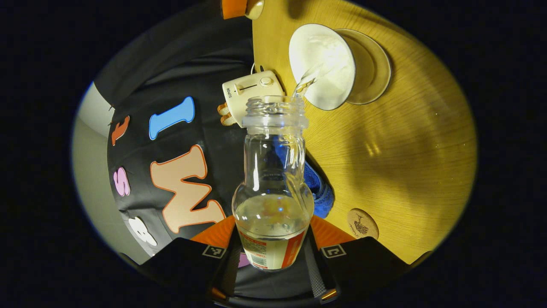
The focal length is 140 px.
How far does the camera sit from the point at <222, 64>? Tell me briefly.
The depth is 0.414 m.
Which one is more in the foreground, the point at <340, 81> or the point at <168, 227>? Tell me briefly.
The closer one is the point at <340, 81>.
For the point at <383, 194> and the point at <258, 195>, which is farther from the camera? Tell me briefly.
The point at <383, 194> is the farther one.
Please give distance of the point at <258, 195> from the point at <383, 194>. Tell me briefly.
roughly 0.164 m
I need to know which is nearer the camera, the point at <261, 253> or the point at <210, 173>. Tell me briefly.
The point at <261, 253> is nearer.
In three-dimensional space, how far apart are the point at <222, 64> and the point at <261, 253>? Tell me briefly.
~0.653 m
